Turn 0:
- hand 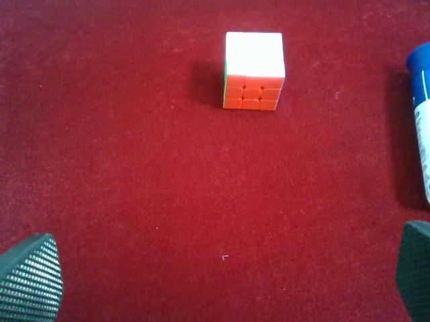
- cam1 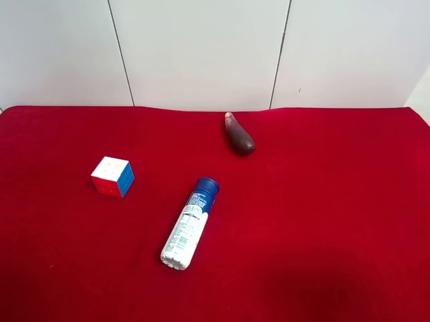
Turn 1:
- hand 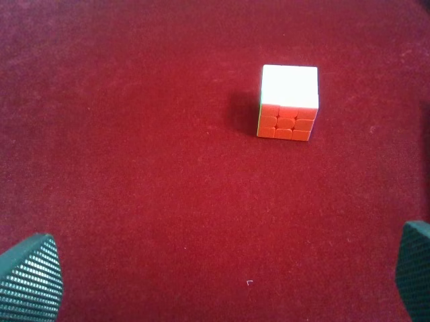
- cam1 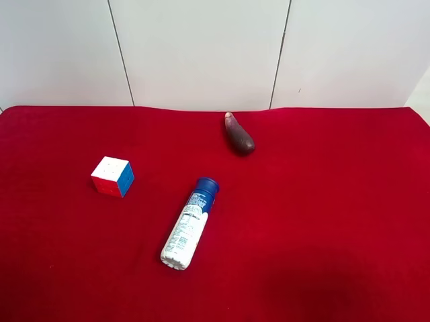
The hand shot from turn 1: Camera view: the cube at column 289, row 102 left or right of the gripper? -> Right.
